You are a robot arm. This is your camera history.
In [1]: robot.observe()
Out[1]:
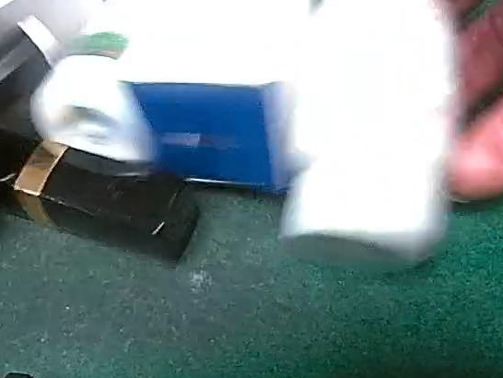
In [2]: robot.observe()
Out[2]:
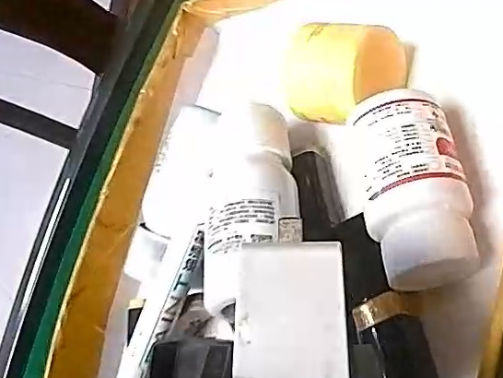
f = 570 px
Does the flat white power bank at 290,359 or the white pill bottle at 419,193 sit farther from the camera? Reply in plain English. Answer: The white pill bottle lies farther out.
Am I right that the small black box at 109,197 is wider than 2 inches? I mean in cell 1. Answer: No.
